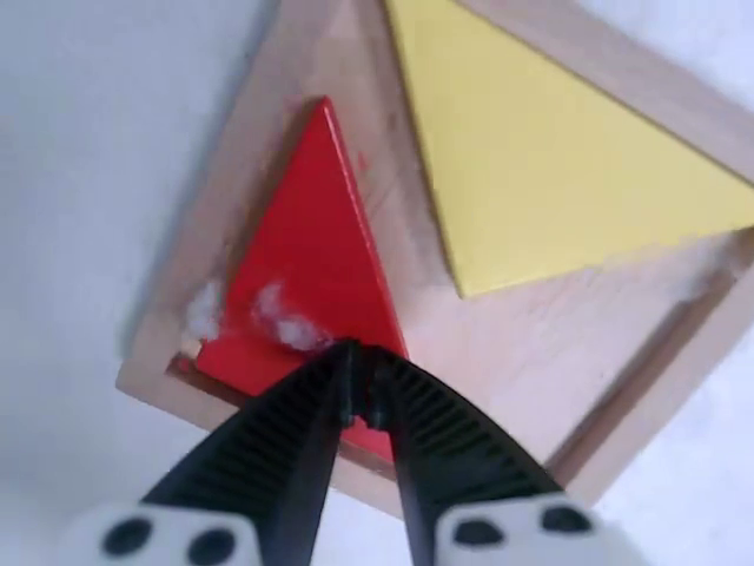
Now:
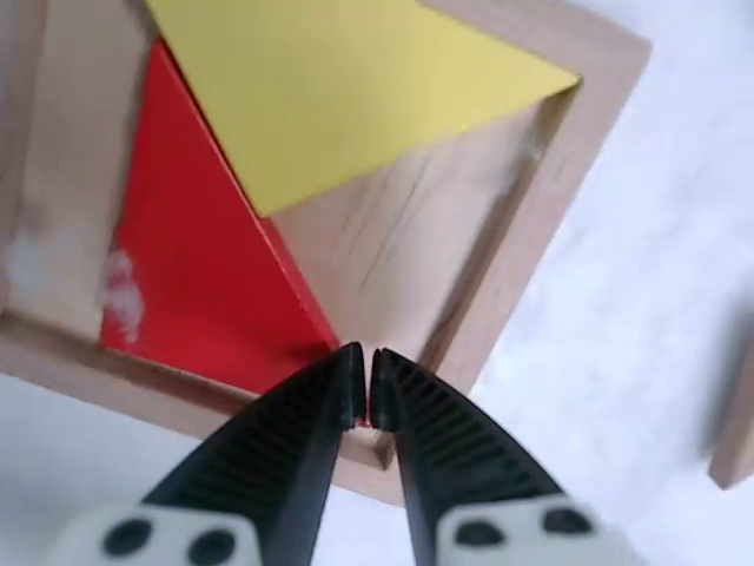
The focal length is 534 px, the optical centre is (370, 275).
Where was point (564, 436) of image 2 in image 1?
[680, 514]
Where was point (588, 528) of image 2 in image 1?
on the gripper
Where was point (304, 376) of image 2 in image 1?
on the gripper
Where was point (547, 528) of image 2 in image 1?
on the gripper
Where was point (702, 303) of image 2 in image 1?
out of view
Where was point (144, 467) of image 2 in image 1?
hidden
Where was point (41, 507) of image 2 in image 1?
hidden
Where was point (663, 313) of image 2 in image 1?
out of view
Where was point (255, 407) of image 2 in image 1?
on the gripper
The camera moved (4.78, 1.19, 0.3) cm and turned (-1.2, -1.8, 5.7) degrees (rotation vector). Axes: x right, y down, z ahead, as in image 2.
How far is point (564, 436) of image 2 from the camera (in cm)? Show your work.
In image 1: (680, 514)
Lens distortion: small
Without the rotation = (680, 514) rotated by (1.2, 1.8, -5.7) degrees = (722, 472)
Shift in x = 722 − 564 = 158 px
Pixels from centre = 722 − 370 = 352 px
Depth = (focal length × move right − pixels from centre × move ahead) / shift = (534 × 4.78 − 352 × 0.3) / 158 = (2552.52 − 105.6) / 158 = 2446.92 / 158 = 15.5 cm
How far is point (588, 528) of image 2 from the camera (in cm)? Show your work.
In image 1: it moves with the camera, so can't triangulate
Depth ≈ 7.4 cm
